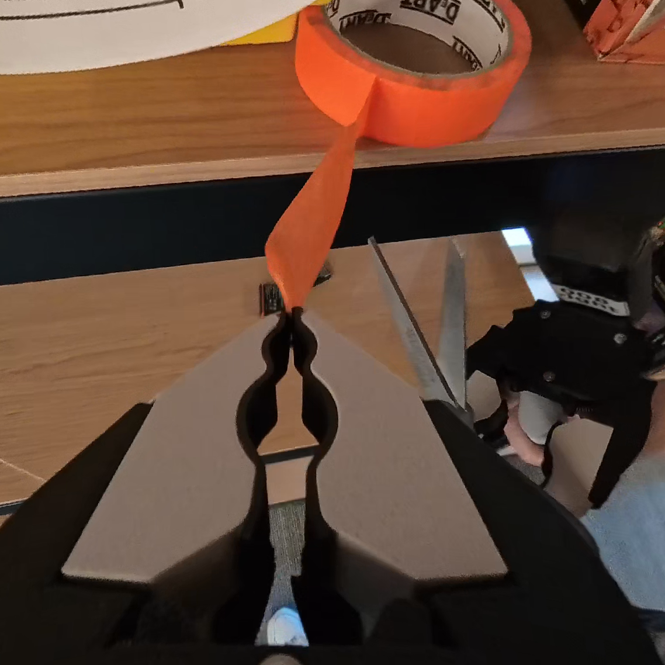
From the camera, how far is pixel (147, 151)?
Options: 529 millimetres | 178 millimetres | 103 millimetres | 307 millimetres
178 millimetres
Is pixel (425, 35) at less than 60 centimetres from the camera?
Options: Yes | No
Yes
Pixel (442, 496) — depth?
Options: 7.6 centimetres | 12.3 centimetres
7.6 centimetres
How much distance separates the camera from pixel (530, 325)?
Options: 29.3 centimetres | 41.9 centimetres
29.3 centimetres
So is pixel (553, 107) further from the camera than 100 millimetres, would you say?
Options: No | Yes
Yes
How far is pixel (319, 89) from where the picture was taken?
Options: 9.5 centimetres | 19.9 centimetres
19.9 centimetres
